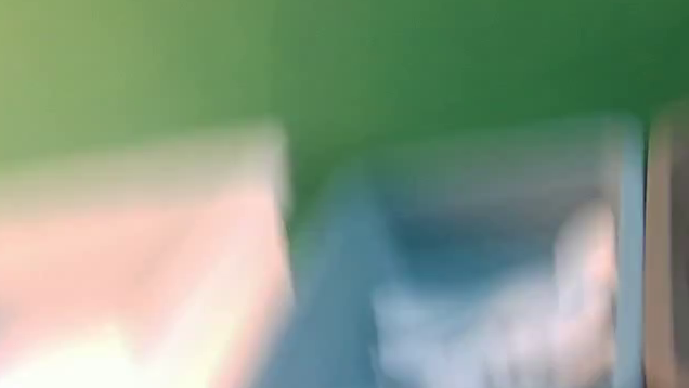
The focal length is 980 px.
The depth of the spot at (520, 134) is 71 centimetres.
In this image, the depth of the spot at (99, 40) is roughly 76 centimetres.
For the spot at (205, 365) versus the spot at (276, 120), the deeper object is the spot at (276, 120).
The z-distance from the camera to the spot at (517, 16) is 66 centimetres.
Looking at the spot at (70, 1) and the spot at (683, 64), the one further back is the spot at (70, 1).
